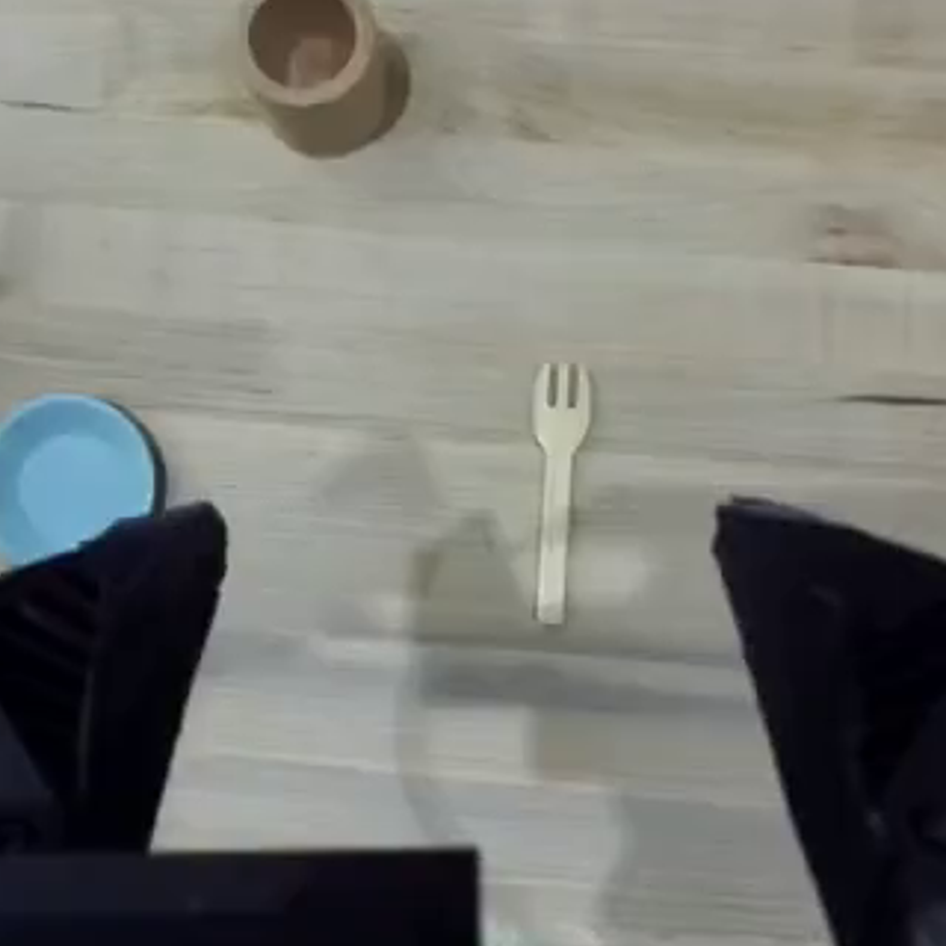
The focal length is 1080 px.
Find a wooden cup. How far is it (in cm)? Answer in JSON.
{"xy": [314, 48], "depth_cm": 46.7}
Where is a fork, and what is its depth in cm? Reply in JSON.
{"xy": [557, 486], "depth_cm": 47.1}
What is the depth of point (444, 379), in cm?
47.8
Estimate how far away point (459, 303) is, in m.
0.481
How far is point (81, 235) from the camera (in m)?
0.489
